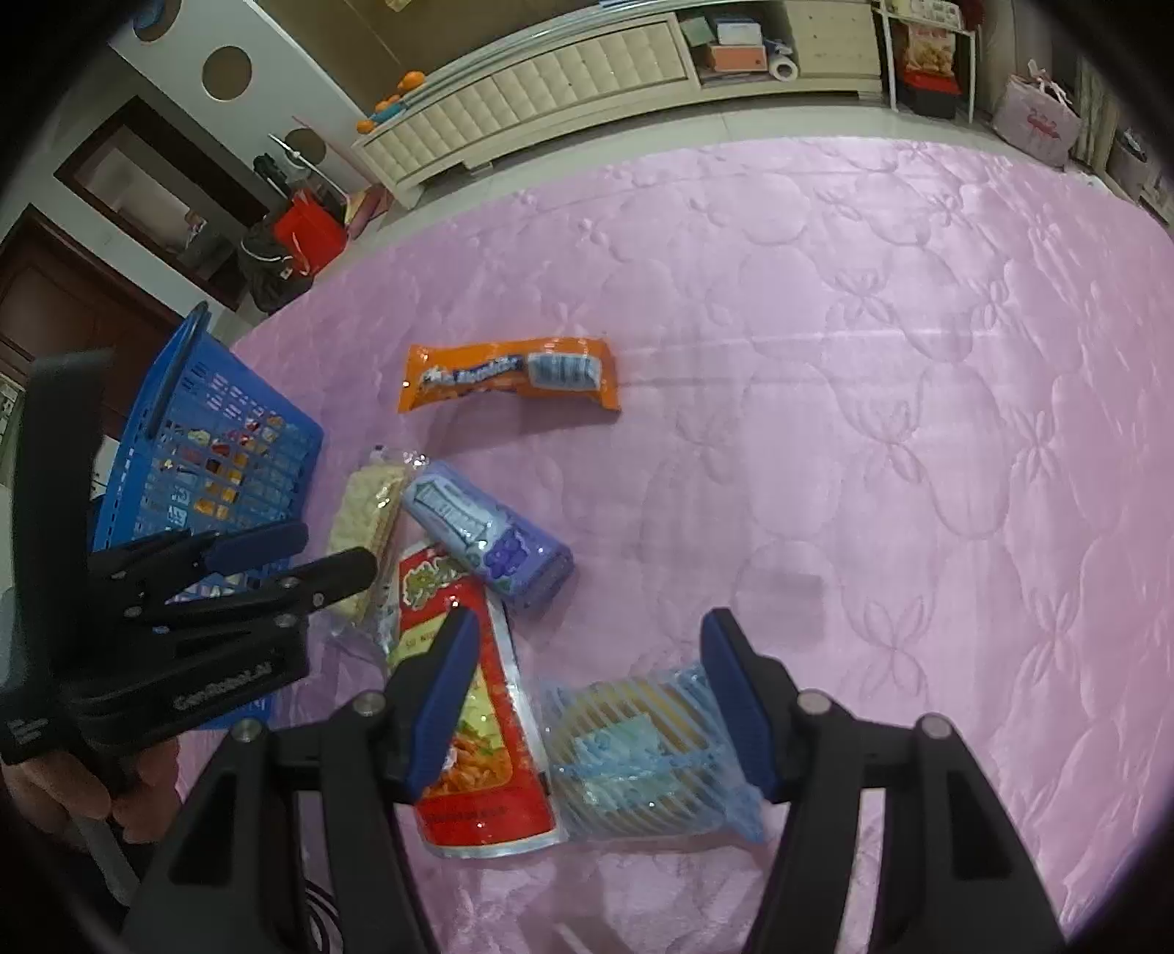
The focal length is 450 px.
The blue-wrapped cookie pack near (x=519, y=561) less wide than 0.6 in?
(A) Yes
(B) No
B
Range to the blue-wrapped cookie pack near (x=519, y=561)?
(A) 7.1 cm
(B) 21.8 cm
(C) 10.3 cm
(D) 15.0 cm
D
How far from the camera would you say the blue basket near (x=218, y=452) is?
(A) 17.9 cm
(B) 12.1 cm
A
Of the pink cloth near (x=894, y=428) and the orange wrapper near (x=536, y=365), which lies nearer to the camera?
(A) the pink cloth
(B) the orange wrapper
A
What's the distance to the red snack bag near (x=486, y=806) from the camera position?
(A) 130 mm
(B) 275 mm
A
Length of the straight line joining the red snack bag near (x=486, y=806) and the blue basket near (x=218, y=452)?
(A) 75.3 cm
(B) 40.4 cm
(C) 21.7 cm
C
